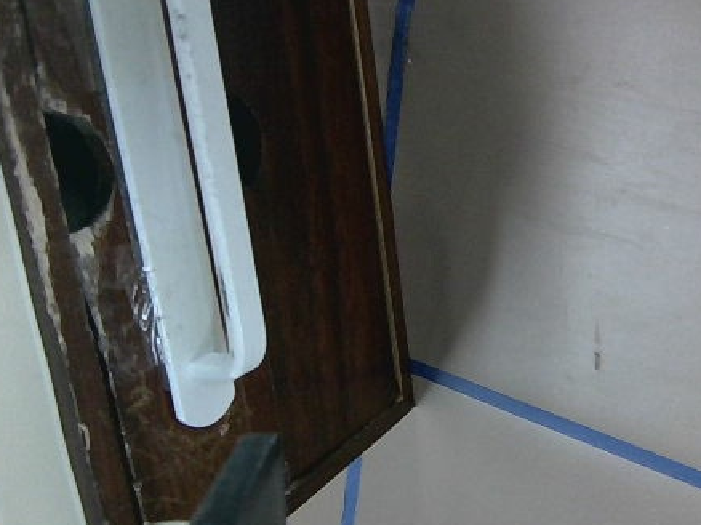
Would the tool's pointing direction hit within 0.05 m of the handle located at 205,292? no
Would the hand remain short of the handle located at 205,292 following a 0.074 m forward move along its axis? yes
